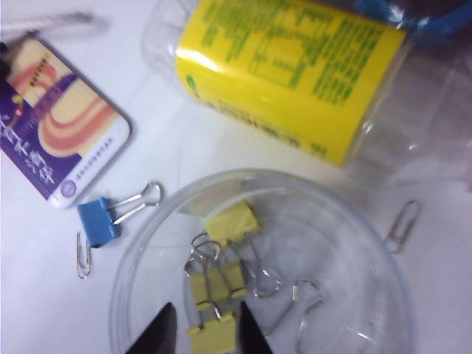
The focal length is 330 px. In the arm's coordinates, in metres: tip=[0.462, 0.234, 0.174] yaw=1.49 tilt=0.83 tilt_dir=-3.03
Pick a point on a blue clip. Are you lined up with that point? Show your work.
Blue clip: pixel (99, 222)
Going straight down, the gripper lands at: (257, 288)
Error right in the picture ≈ -0.089 m
Error up in the picture ≈ 0.033 m
Picture right, in the arm's axes = (cos(yaw), sin(yaw)) = (cos(1.49), sin(1.49)) = (0.081, 0.997)
Picture up, in the arm's axes = (-sin(yaw), cos(yaw)) = (-0.997, 0.081)
Move = error right · picture right + error up · picture up = -0.089 · (0.081, 0.997) + 0.033 · (-0.997, 0.081) = (-0.040, -0.086) m
Goal = tip + move = (0.462, 0.234) + (-0.040, -0.086) = (0.422, 0.148) m
Length of the move = √((-0.040)² + (-0.086)²) = 0.095 m
Lined up (within 0.02 m)? 0.095 ≥ 0.02, so no
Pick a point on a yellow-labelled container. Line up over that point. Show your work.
Yellow-labelled container: pixel (295, 66)
Going straight down, the gripper lands at: (257, 288)
Error right in the picture ≈ 0.025 m
Error up in the picture ≈ 0.085 m
Picture right, in the arm's axes = (cos(yaw), sin(yaw)) = (cos(1.49), sin(1.49)) = (0.081, 0.997)
Picture up, in the arm's axes = (-sin(yaw), cos(yaw)) = (-0.997, 0.081)
Move = error right · picture right + error up · picture up = 0.025 · (0.081, 0.997) + 0.085 · (-0.997, 0.081) = (-0.083, 0.032) m
Goal = tip + move = (0.462, 0.234) + (-0.083, 0.032) = (0.379, 0.266) m
Length of the move = √((-0.083)² + 0.032²) = 0.089 m
Lined up before moving (within 0.02 m)? 0.089 ≥ 0.02, so no
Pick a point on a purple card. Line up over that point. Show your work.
Purple card: pixel (60, 141)
Going straight down, the gripper lands at: (257, 288)
Error right in the picture ≈ -0.125 m
Error up in the picture ≈ 0.084 m
Picture right, in the arm's axes = (cos(yaw), sin(yaw)) = (cos(1.49), sin(1.49)) = (0.081, 0.997)
Picture up, in the arm's axes = (-sin(yaw), cos(yaw)) = (-0.997, 0.081)
Move = error right · picture right + error up · picture up = -0.125 · (0.081, 0.997) + 0.084 · (-0.997, 0.081) = (-0.094, -0.118) m
Goal = tip + move = (0.462, 0.234) + (-0.094, -0.118) = (0.368, 0.116) m
Length of the move = √((-0.094)² + (-0.118)²) = 0.151 m
Lined up before moving (within 0.02 m)? 0.151 ≥ 0.02, so no
